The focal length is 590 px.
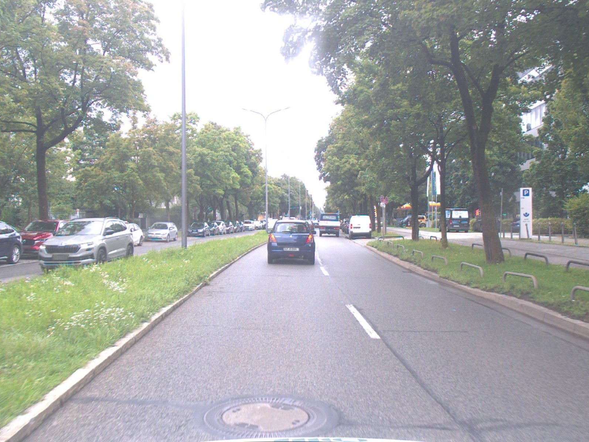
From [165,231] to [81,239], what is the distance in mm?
27825

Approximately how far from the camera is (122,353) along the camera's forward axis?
642 centimetres

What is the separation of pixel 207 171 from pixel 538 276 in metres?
51.0

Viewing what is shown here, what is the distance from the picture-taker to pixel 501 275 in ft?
46.9

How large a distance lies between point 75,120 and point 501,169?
43262 millimetres

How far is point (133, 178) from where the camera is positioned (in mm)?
43606

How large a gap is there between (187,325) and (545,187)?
45.2m

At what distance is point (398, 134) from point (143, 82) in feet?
45.7

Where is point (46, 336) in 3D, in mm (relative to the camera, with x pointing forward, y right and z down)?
(6694, -2801, 1244)

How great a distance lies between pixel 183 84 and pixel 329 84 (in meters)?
4.95

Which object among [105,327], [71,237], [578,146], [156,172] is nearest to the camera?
[105,327]

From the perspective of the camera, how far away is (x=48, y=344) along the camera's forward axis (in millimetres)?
6287

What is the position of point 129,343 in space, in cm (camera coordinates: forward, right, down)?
(674, -188, 132)

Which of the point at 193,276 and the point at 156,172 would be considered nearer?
the point at 193,276

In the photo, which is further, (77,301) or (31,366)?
(77,301)

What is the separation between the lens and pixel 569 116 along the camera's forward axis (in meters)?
35.0

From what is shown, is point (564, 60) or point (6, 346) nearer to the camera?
point (6, 346)

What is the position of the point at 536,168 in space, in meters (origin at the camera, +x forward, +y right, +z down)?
(47.91, 19.47, -4.02)

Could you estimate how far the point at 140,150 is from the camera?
148ft

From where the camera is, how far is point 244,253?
79.6ft

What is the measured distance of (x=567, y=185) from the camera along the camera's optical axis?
49243mm

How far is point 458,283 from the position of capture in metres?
14.5

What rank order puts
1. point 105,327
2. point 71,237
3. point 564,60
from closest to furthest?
point 105,327 < point 564,60 < point 71,237
